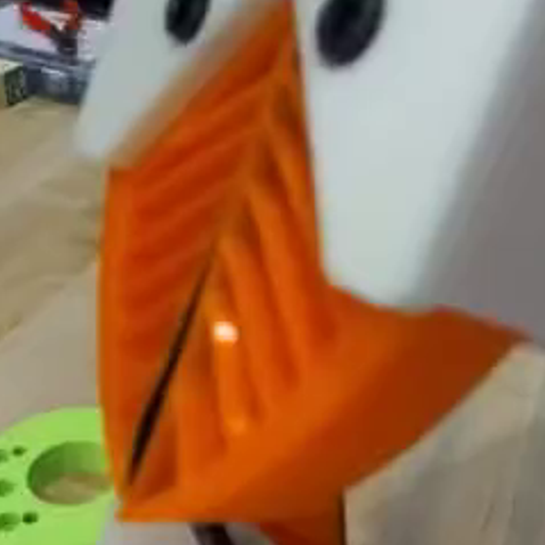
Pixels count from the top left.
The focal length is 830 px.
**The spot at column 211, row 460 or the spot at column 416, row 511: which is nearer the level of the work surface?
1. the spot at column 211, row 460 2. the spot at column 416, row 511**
2

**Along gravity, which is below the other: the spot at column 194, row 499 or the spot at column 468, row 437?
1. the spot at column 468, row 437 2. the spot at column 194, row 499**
1

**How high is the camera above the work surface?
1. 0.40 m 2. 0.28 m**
2

